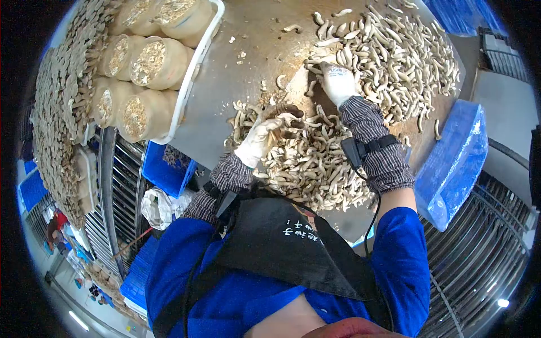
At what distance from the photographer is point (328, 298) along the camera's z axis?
169mm

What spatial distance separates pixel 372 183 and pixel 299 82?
335mm

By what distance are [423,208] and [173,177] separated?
169.2 cm

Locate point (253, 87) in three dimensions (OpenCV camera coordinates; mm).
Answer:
(-75, -230, 448)

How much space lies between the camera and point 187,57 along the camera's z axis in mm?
314

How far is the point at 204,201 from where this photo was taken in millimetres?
354

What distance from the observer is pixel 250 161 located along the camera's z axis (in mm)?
394

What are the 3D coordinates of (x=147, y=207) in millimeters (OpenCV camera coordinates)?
(-1029, 297, 1016)

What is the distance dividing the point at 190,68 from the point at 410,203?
58.1 centimetres

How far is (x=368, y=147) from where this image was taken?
33.0cm

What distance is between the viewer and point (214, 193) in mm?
364

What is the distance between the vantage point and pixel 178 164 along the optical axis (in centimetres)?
129.3

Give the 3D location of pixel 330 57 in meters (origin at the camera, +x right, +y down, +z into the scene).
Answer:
(0.150, -0.329, 0.417)

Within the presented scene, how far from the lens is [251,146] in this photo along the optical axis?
37.2cm

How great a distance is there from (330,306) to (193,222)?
28.9 centimetres

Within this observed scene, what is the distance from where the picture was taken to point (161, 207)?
3.308 feet
